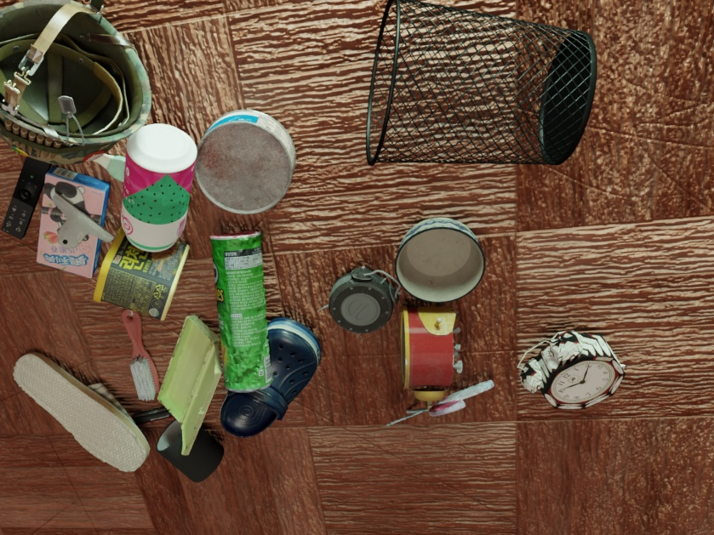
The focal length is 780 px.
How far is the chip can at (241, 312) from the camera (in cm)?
109.8
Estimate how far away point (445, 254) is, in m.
1.014
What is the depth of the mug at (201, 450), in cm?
133.0
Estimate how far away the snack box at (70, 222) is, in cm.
113.1
